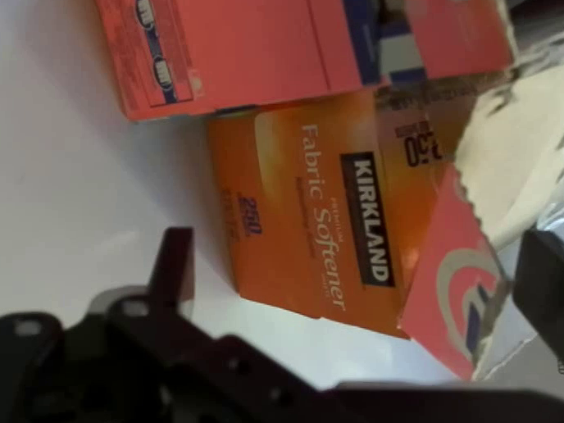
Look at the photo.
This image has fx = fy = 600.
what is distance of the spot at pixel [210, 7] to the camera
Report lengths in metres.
The estimated depth of the spot at pixel [210, 7] from the camera is 0.220 metres.
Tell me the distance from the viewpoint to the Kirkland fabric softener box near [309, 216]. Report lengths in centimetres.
Along the camera's viewing axis, the Kirkland fabric softener box near [309, 216] is 27.7 centimetres out.
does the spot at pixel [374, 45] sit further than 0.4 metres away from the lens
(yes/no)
no
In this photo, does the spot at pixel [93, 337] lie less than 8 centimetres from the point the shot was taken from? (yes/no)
no
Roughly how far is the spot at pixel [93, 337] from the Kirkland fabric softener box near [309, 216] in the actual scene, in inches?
The Kirkland fabric softener box near [309, 216] lies at a distance from the spot at pixel [93, 337] of about 6.8 inches.
